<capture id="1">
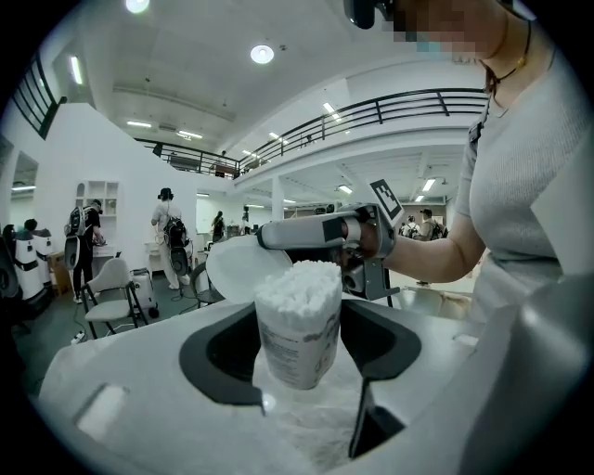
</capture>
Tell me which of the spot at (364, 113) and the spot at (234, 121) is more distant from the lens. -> My answer is the spot at (234, 121).
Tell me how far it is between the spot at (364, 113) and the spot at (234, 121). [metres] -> Roughly 5.53 meters in a straight line.
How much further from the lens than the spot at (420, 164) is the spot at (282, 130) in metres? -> By about 3.55 meters.
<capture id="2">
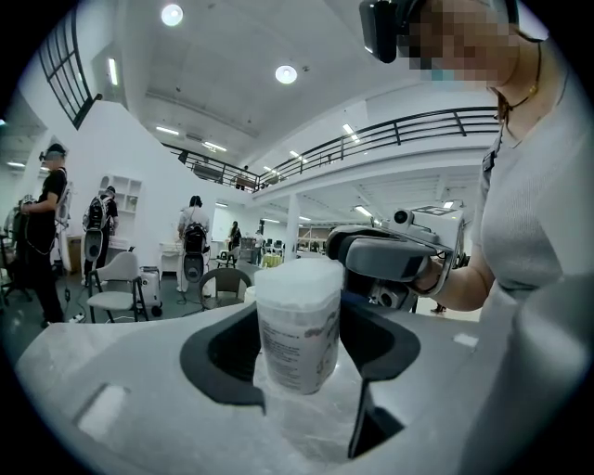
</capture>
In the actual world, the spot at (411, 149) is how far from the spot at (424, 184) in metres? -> 1.08 meters
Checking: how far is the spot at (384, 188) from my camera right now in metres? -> The depth is 3.15 meters.
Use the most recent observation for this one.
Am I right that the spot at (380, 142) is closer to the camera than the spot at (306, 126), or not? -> yep
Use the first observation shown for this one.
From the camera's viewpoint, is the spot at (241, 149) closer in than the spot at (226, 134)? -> nope
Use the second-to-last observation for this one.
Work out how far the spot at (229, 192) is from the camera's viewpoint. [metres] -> Close to 4.94 meters.
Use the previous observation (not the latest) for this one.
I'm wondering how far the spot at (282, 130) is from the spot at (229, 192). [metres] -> I get 4.00 meters.
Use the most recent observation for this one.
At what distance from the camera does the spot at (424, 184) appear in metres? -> It's 2.41 meters away.
